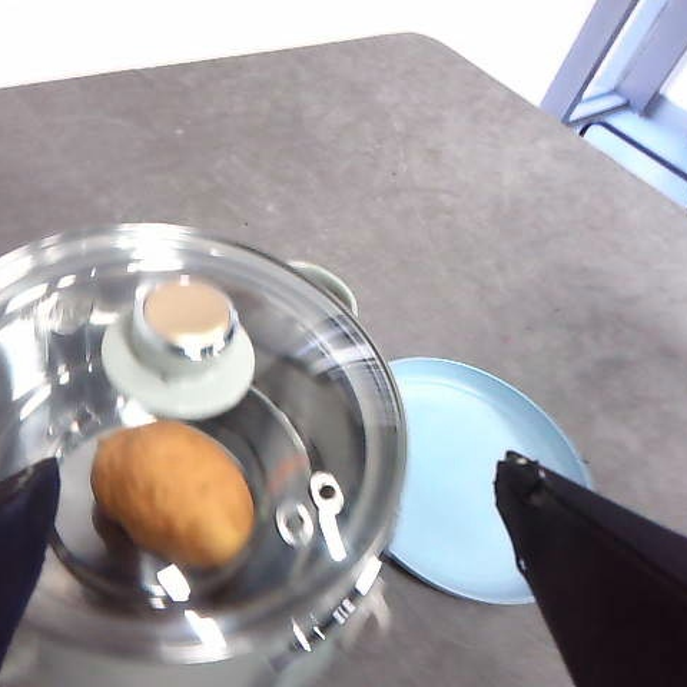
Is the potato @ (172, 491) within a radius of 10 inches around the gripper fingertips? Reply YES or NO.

YES

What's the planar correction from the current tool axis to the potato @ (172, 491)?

left by 2.1 inches, then down by 4.4 inches

